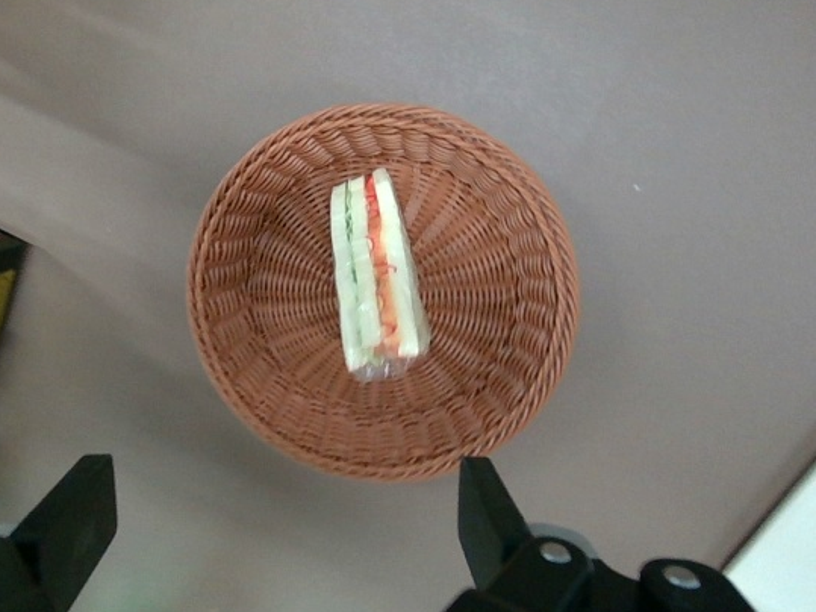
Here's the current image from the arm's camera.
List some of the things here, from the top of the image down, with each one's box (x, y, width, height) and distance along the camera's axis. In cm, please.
- brown wicker basket: [189, 105, 389, 375], 45.8 cm
- wrapped sandwich: [330, 168, 100, 214], 37.3 cm

